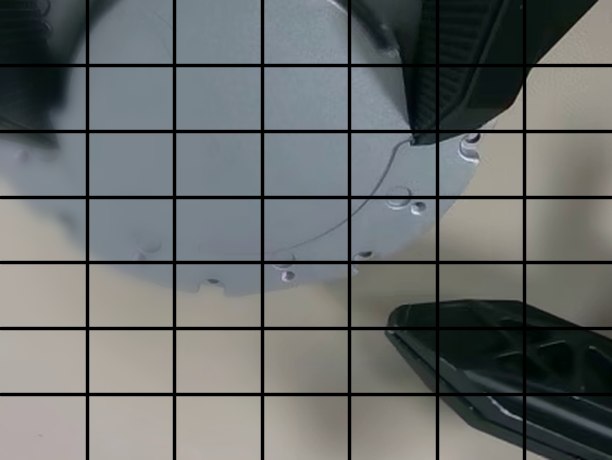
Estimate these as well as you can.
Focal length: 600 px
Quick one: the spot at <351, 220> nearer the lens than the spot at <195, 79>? No.
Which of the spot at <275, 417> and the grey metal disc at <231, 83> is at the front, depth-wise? The grey metal disc at <231, 83> is nearer the lens.
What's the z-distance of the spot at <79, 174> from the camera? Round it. Roughly 10 centimeters from the viewpoint.
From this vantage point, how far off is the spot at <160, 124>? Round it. The depth is 9 centimeters.
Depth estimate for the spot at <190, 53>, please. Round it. Its depth is about 9 centimeters.
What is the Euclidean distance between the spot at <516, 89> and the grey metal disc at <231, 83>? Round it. Just about 4 centimeters.
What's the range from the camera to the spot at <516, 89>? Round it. 7 centimeters from the camera.
